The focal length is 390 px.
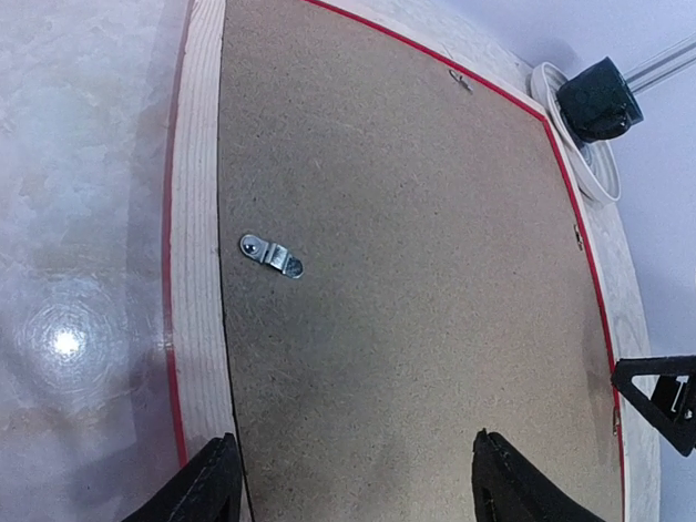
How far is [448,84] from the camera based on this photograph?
249 mm

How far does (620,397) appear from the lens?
265 millimetres

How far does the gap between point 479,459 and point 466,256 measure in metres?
0.129

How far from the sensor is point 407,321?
0.544 feet

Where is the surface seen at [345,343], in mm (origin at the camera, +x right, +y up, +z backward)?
(-1, -31, -147)

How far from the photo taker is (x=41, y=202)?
0.104 meters

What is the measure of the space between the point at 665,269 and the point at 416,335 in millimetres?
530

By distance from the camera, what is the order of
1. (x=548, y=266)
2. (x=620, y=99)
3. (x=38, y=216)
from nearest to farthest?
(x=38, y=216) < (x=548, y=266) < (x=620, y=99)

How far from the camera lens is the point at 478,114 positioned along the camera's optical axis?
259 mm

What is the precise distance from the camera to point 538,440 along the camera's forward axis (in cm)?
19.5

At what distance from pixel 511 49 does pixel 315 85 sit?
391mm

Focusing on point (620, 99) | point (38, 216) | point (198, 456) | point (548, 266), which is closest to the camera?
point (198, 456)

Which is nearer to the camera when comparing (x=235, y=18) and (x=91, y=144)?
(x=91, y=144)

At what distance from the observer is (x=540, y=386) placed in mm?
209

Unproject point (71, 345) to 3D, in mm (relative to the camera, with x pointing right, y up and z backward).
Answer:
(-86, -26, -99)

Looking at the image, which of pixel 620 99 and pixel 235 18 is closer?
pixel 235 18

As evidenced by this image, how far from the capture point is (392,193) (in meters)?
0.184

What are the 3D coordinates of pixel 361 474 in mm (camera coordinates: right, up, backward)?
(5, -80, -132)

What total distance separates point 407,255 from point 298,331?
6.6 cm

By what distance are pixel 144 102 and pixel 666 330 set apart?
654 mm

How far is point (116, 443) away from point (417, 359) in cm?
12.1

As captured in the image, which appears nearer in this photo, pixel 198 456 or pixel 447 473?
pixel 198 456

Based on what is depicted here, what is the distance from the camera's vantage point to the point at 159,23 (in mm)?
148
